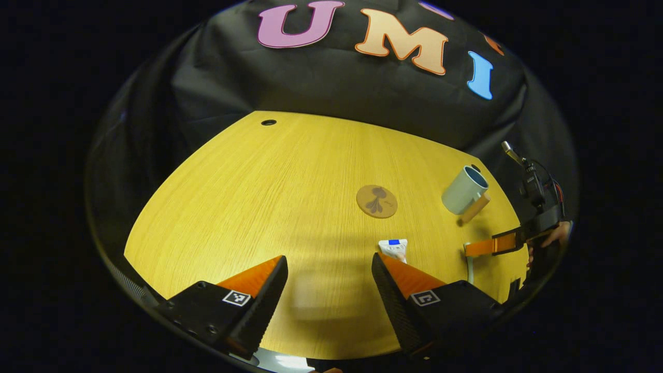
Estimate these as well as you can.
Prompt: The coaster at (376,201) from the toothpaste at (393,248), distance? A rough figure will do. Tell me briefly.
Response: It comes to 11 centimetres.

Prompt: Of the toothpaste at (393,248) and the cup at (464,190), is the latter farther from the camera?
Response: Yes.

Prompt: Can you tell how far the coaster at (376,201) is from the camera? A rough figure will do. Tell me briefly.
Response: It's roughly 30 centimetres from the lens.

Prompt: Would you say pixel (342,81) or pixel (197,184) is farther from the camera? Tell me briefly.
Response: I think pixel (342,81).

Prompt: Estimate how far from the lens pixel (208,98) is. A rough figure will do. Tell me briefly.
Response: Roughly 43 centimetres.

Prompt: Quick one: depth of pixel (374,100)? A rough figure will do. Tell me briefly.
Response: Pixel (374,100) sits about 51 centimetres away.

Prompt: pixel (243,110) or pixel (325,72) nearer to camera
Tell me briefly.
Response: Pixel (325,72), it seems.

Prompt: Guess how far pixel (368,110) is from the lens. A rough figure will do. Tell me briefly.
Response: It's 54 centimetres away.

